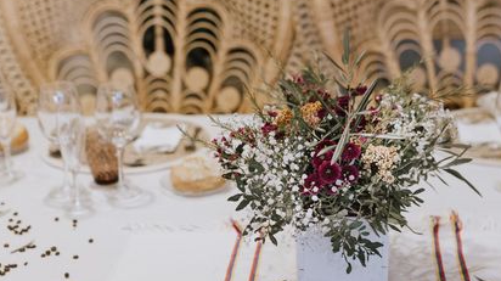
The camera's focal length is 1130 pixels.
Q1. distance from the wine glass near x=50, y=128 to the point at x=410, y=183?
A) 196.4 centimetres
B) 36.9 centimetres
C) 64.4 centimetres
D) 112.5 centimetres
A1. C)

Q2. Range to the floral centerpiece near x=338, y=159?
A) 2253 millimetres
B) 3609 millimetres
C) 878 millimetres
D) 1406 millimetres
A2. D)

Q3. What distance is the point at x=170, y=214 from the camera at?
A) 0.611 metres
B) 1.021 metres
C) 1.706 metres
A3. C)

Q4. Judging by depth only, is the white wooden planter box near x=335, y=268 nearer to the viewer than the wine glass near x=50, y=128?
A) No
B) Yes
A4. B)

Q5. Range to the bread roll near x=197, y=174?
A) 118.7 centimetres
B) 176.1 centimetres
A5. B)

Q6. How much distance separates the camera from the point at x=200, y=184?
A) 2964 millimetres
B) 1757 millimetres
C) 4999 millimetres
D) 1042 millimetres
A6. B)

